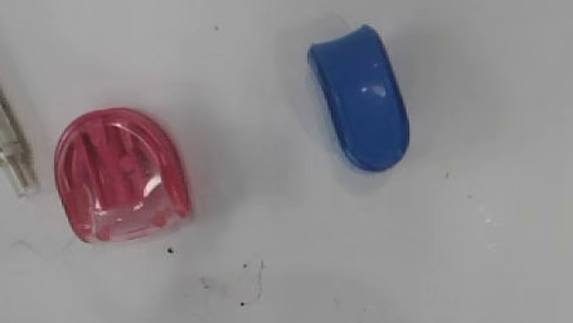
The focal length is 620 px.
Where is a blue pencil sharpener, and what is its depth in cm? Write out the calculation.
Location: (359, 93)
Edge pixels: (341, 38), (388, 168)
Span in the image = √((388 − 341)² + (168 − 38)²) = 138 px
True span ≈ 3.8 cm
Distance from the camera = focal length × true span ÷ span in the image = 620 × 3.8 ÷ 138 = 17.1 cm
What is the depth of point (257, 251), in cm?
20.9
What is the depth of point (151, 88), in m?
0.197
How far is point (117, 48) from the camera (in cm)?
19.5
